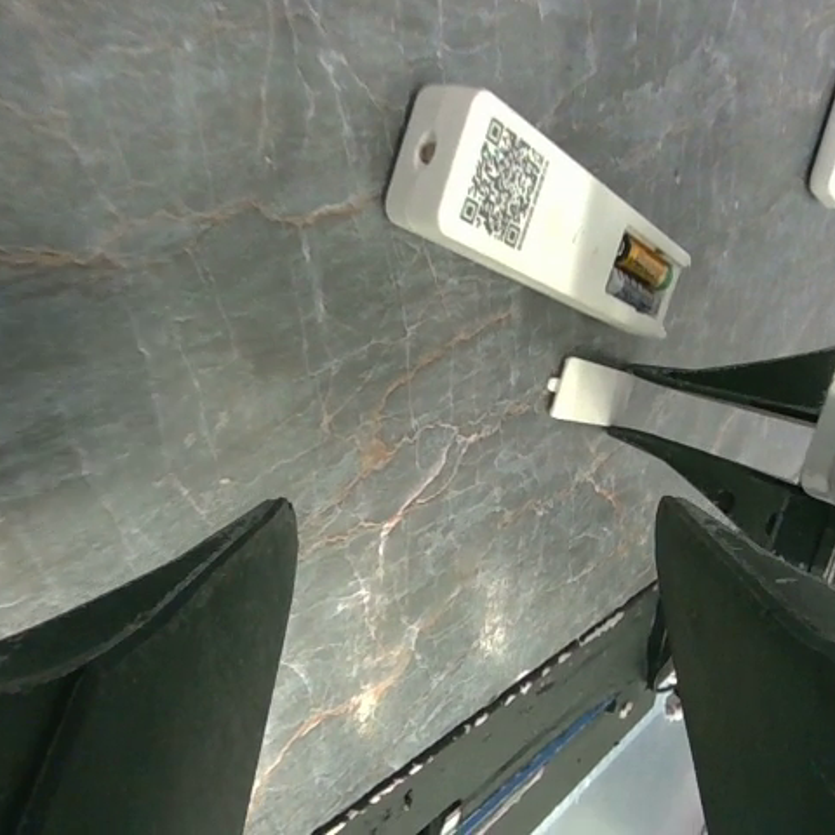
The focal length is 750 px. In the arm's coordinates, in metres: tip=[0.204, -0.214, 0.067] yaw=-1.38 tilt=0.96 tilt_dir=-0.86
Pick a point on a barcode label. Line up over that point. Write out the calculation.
Barcode label: pixel (500, 200)
Where the gripper would land: (279, 427)
Error right in the picture ≈ 0.057 m
Error up in the picture ≈ 0.048 m
Picture right, in the arm's axes = (cos(yaw), sin(yaw)) = (cos(-1.38), sin(-1.38)) = (0.190, -0.982)
Picture up, in the arm's axes = (-sin(yaw), cos(yaw)) = (0.982, 0.190)
Move = error right · picture right + error up · picture up = 0.057 · (0.190, -0.982) + 0.048 · (0.982, 0.190) = (0.058, -0.047) m
Target = tip + move = (0.204, -0.214) + (0.058, -0.047) = (0.262, -0.261) m
Distance to move = √(0.058² + (-0.047)²) = 0.075 m
Lined up before moving (within 0.02 m)? 0.075 ≥ 0.02, so no
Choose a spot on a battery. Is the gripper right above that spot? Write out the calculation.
Battery: pixel (642, 265)
Where the gripper would land: (279, 427)
Error right in the picture ≈ 0.142 m
Error up in the picture ≈ 0.014 m
Picture right, in the arm's axes = (cos(yaw), sin(yaw)) = (cos(-1.38), sin(-1.38)) = (0.190, -0.982)
Picture up, in the arm's axes = (-sin(yaw), cos(yaw)) = (0.982, 0.190)
Move = error right · picture right + error up · picture up = 0.142 · (0.190, -0.982) + 0.014 · (0.982, 0.190) = (0.041, -0.137) m
Target = tip + move = (0.204, -0.214) + (0.041, -0.137) = (0.245, -0.351) m
Distance to move = √(0.041² + (-0.137)²) = 0.143 m
Lined up (within 0.02 m)? 0.143 ≥ 0.02, so no
